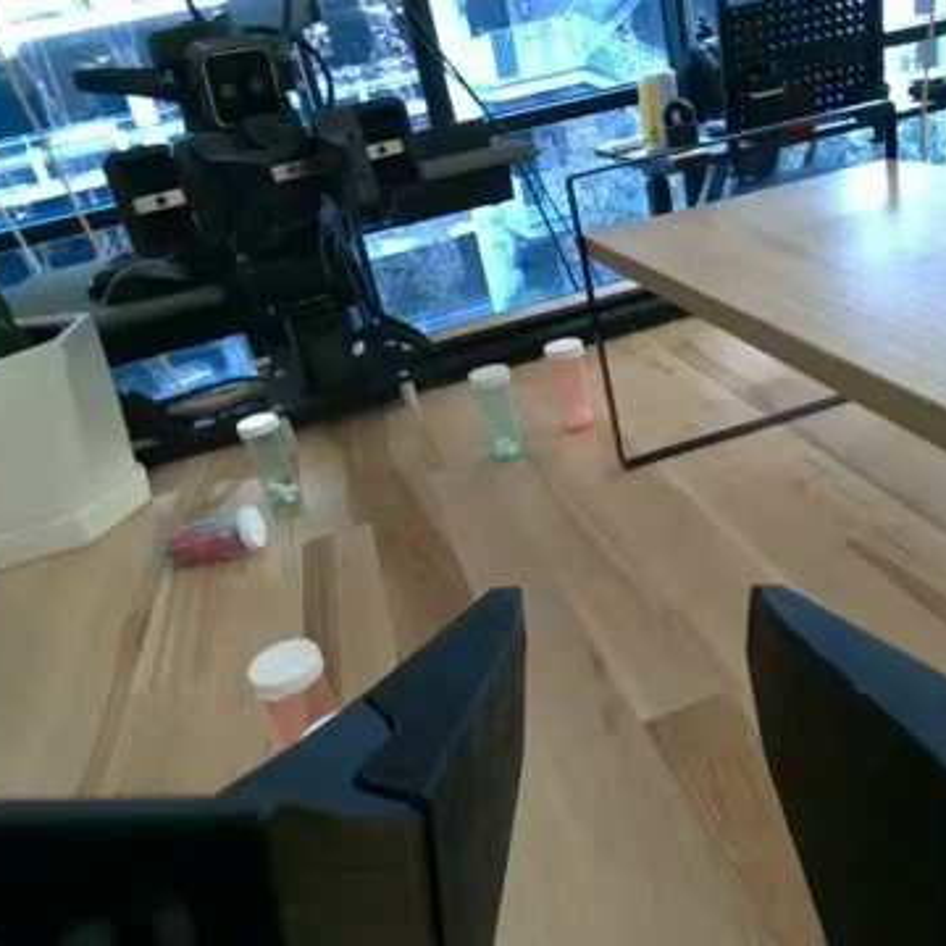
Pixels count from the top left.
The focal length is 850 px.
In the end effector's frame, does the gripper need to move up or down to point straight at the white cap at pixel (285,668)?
down
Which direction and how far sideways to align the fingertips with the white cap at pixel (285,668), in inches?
left by 4.5 inches
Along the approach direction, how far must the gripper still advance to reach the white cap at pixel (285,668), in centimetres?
16.5 centimetres
